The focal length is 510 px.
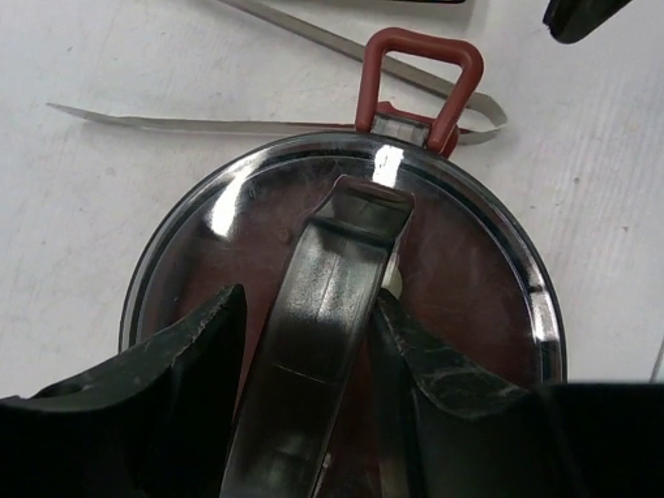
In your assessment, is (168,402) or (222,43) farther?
(222,43)

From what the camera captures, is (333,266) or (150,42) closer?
(333,266)

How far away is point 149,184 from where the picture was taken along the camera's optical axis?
13.15 inches

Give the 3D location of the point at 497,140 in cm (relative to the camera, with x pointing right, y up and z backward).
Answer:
(9.7, 6.4, -29.9)

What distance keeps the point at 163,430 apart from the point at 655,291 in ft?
0.961

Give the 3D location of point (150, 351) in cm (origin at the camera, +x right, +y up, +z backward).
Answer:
(-3.4, -1.9, -9.5)

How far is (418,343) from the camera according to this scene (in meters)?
0.101

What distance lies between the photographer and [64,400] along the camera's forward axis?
67 millimetres

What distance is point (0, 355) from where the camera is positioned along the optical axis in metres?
0.350

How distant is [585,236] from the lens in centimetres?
29.0

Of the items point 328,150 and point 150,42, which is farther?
point 150,42

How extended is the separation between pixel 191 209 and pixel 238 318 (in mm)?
54

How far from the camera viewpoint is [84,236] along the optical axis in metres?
0.341

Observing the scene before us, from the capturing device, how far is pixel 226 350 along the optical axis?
11.4cm

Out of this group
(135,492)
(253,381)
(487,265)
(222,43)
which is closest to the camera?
(135,492)

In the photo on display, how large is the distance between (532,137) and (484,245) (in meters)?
0.172

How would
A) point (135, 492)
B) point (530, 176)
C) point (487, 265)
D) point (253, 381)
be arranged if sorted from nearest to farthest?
point (135, 492) < point (253, 381) < point (487, 265) < point (530, 176)

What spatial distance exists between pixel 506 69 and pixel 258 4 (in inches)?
6.22

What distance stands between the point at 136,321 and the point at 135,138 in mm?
208

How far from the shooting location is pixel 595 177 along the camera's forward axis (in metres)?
0.290

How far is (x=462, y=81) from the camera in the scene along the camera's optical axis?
0.525ft

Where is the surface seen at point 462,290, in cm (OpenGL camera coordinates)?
(3.9, -1.2, -15.4)

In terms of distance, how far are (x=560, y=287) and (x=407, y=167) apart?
0.586 ft
